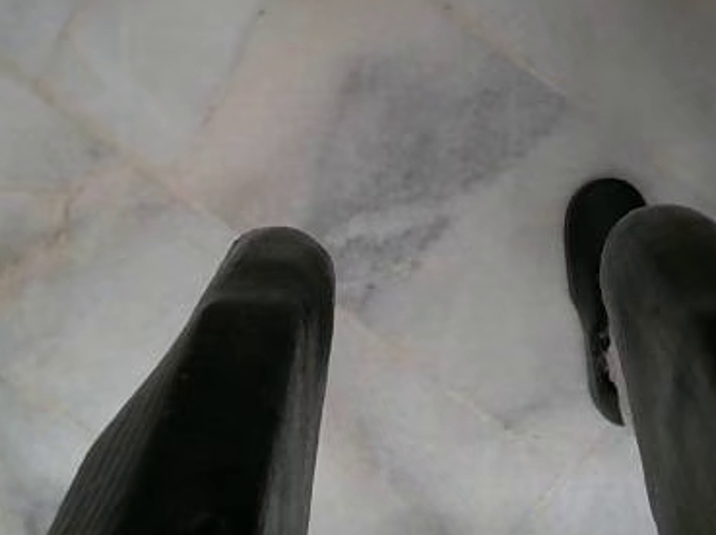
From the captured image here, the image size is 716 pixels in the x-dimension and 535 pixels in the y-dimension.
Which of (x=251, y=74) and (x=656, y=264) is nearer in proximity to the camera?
(x=656, y=264)

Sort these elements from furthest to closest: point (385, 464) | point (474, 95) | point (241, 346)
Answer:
1. point (385, 464)
2. point (474, 95)
3. point (241, 346)

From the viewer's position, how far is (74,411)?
2.427 ft

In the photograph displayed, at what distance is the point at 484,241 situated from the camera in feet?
2.089

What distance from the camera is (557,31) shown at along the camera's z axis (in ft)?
1.974

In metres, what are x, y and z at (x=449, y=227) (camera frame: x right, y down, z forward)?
(0.075, -0.033, 0.641)

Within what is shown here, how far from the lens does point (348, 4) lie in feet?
2.072

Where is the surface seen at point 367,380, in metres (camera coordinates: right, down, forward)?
(0.009, 0.095, 0.673)

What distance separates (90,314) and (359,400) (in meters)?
0.253

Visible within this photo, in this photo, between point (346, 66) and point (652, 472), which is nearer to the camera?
point (652, 472)

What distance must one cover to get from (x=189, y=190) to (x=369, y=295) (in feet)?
0.588

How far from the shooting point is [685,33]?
58.4 cm

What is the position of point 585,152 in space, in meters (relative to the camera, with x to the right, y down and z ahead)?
(0.180, -0.092, 0.610)

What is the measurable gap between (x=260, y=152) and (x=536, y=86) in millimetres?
234

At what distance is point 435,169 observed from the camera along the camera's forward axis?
63.6cm

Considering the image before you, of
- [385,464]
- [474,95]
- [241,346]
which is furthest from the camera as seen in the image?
[385,464]

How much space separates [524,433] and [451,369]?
0.265 feet

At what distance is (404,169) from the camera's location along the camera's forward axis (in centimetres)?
64.1

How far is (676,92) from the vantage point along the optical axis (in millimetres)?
591

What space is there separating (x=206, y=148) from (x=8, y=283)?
22.6 centimetres

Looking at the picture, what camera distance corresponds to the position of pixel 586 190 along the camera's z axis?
611 millimetres

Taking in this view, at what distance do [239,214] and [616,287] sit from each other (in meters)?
0.595

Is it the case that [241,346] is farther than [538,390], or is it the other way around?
[538,390]
